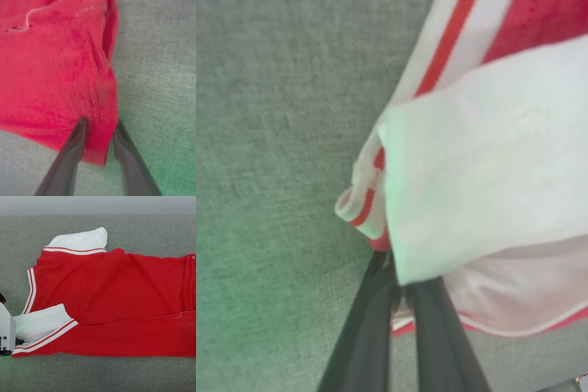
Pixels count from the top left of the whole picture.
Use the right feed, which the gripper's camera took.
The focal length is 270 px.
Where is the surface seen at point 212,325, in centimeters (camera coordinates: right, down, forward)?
(-6.2, 4.5, 9.5)

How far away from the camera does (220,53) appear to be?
0.062m

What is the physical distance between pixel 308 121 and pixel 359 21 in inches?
1.13

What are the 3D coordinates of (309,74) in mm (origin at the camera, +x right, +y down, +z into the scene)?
(-21, -31, 68)

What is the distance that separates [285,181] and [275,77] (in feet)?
0.093

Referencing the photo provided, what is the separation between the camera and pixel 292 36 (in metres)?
0.063

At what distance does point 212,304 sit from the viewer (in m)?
0.092

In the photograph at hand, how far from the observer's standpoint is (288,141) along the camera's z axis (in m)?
0.075

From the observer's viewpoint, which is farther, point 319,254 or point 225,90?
point 319,254

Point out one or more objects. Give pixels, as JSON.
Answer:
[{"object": "white panel", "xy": [549, 136]}]

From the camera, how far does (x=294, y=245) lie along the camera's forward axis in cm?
8.9

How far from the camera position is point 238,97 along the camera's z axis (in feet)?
0.218

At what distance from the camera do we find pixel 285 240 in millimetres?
87

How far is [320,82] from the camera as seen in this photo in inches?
2.76

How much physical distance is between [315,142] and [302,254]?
3.8 cm

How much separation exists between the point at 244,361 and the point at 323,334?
32 millimetres
